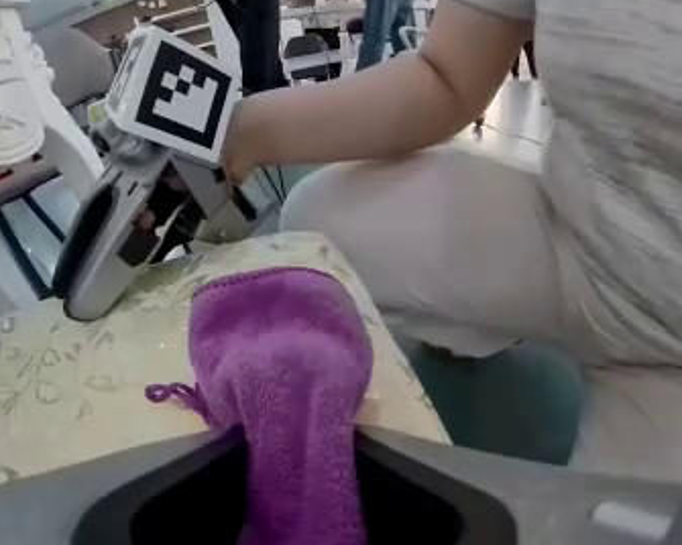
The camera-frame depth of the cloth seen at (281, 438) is 91 millimetres.
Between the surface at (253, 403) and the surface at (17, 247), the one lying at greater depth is the surface at (17, 247).
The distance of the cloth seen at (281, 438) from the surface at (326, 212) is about 235 millimetres.
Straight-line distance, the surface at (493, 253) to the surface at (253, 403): 266 millimetres.
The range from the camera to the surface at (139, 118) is 135 millimetres.
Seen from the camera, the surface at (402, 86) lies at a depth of 249 millimetres.
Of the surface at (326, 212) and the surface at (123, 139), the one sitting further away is the surface at (326, 212).
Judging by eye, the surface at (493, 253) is 286 millimetres from the camera.
